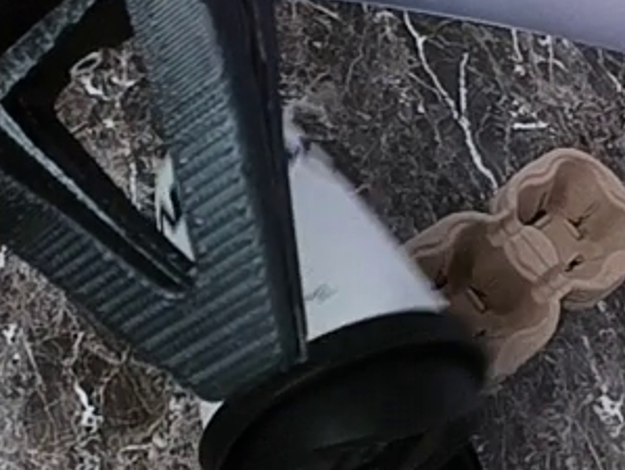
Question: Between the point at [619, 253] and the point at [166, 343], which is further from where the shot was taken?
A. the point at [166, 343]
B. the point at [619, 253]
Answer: B.

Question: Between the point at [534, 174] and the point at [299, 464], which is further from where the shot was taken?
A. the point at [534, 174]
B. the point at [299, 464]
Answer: A.

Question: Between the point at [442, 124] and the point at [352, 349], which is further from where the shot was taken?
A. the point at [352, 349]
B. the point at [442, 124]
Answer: B.

